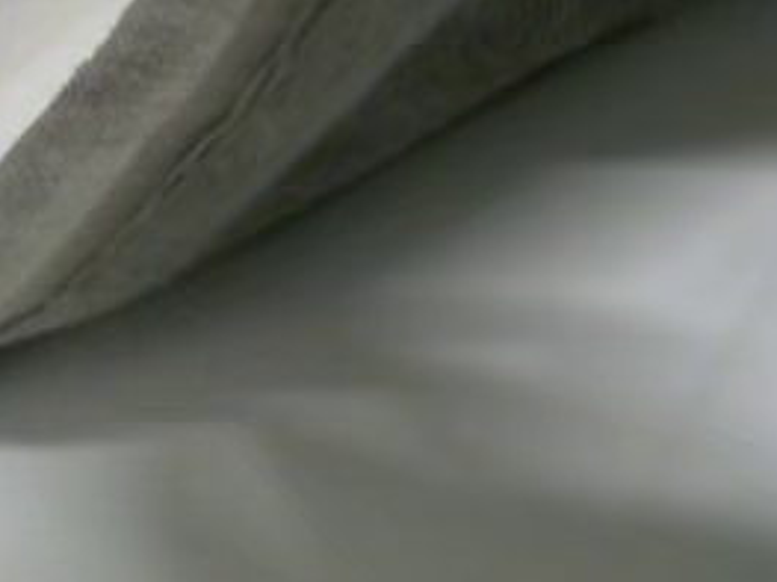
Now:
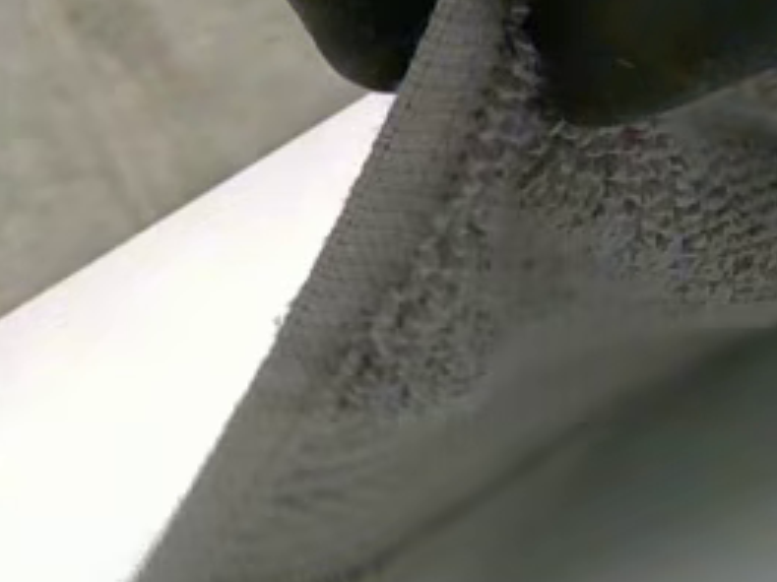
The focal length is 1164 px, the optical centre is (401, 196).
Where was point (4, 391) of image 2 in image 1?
out of view
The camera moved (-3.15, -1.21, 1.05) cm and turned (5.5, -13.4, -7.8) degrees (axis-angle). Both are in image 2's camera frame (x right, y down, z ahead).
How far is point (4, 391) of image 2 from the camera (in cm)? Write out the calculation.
Same point in image 1: out of view, so can't triangulate
Depth by eye: about 47.6 cm
